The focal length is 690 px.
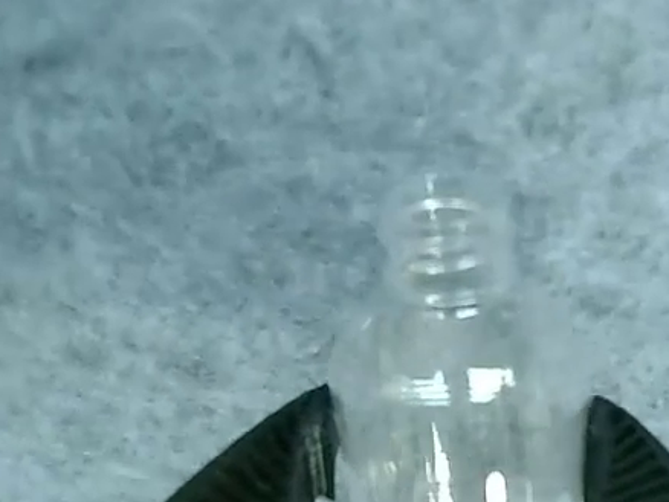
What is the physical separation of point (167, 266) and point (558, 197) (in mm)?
73

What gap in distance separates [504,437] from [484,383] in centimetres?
1.3

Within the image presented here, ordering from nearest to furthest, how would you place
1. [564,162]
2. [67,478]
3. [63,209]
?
[564,162] < [63,209] < [67,478]

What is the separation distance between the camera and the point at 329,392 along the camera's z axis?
127mm

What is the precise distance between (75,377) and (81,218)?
38 millimetres

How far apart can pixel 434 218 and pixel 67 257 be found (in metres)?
0.070

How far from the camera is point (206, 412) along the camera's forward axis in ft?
0.492

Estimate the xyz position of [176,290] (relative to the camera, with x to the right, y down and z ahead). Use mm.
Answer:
(-30, 8, 136)

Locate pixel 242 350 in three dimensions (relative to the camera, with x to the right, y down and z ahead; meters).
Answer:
(-0.018, 0.020, 0.140)

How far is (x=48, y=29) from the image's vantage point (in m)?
0.116

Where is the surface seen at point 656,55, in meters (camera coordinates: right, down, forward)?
(0.048, -0.030, 0.101)

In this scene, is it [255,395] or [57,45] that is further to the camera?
[255,395]

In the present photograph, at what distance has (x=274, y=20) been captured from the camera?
109 millimetres

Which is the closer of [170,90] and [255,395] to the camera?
[170,90]

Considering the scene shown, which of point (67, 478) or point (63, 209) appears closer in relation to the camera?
point (63, 209)

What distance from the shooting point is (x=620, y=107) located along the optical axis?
0.347ft

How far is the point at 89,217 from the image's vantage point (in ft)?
0.431

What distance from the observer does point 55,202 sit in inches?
5.15

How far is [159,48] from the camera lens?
0.114 metres

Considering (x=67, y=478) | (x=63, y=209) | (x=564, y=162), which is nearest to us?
(x=564, y=162)

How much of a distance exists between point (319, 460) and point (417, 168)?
0.051 m

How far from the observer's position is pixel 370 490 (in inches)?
5.57

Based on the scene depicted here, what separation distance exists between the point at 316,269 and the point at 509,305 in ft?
0.118
